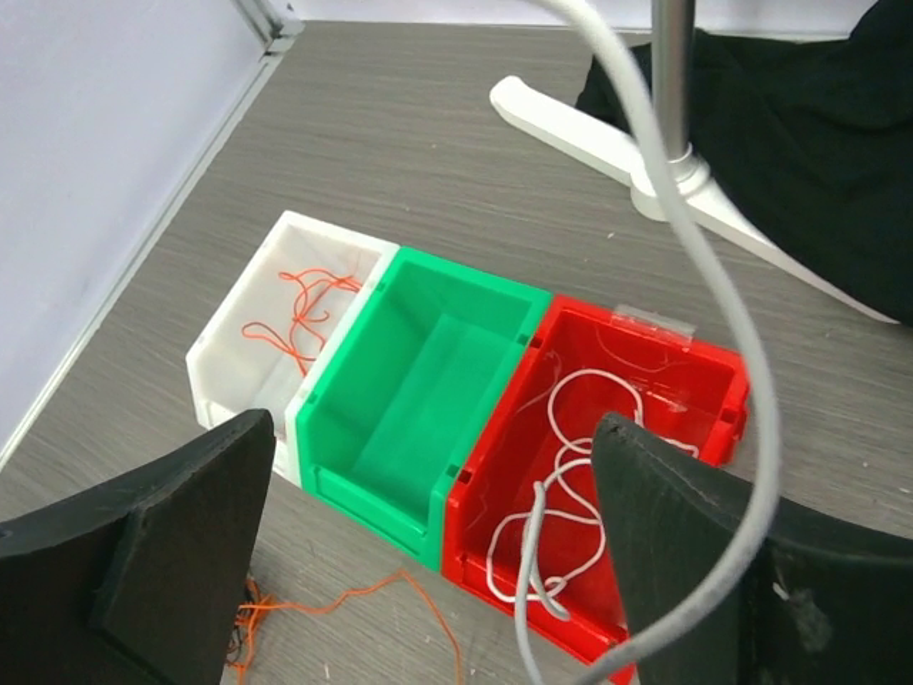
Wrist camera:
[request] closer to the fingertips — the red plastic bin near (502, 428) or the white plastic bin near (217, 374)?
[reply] red plastic bin
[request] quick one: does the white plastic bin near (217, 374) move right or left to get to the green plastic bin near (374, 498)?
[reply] right
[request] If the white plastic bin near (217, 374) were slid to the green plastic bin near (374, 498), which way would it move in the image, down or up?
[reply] down
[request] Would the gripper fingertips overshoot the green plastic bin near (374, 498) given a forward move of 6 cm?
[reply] no
